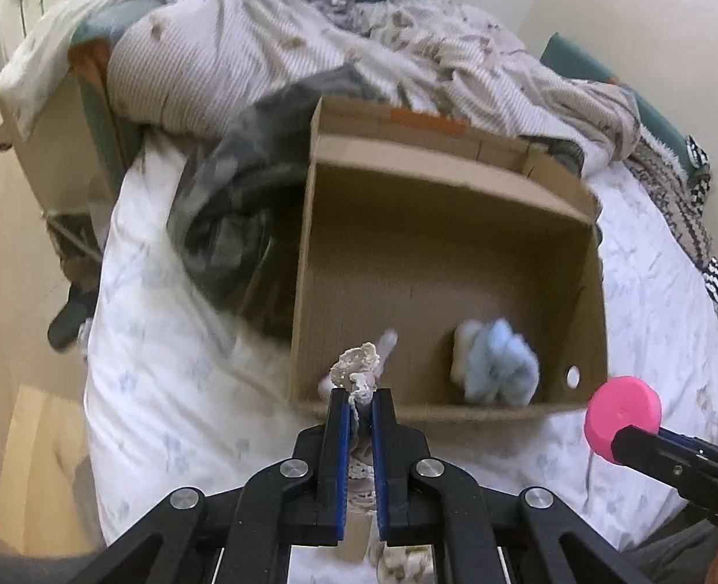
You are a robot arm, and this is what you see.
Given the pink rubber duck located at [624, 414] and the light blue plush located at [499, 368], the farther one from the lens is the light blue plush.
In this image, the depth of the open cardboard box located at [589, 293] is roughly 30.1 cm.
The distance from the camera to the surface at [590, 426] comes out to 14.5 cm.
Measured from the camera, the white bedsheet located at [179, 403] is 26.7 cm away.
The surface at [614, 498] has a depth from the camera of 28.5 cm.
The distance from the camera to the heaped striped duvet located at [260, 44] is 44.8 cm.
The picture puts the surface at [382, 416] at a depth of 10.3 cm.
